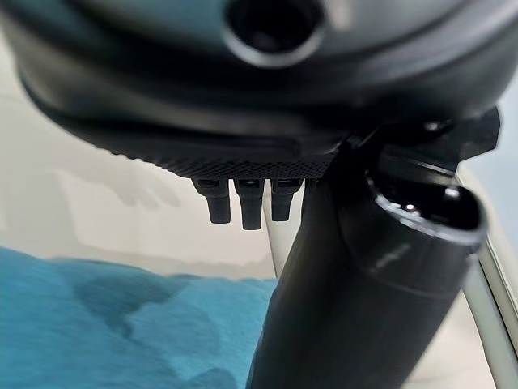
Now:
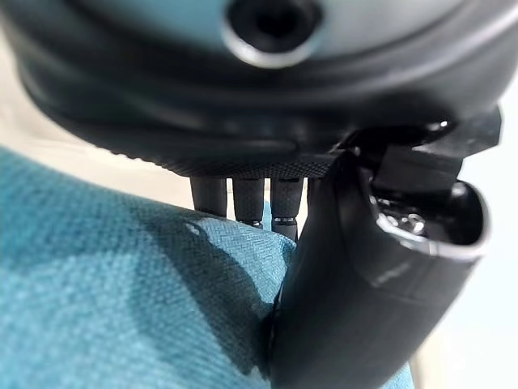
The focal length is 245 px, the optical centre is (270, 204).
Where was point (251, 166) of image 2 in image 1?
on the gripper
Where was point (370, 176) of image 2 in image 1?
on the gripper
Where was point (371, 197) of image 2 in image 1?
on the gripper
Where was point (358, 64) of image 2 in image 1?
moved
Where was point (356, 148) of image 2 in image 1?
on the gripper
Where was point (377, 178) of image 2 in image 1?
on the gripper
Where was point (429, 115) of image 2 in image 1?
on the gripper
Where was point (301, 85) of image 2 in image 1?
on the gripper
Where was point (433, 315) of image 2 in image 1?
on the gripper
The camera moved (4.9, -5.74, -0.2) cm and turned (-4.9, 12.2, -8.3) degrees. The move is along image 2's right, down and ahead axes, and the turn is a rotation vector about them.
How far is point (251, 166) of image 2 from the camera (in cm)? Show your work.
Same point in image 1: it moves with the camera, so can't triangulate
Depth ≈ 8.2 cm
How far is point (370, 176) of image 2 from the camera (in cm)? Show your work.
Same point in image 1: it moves with the camera, so can't triangulate
Depth ≈ 5.8 cm
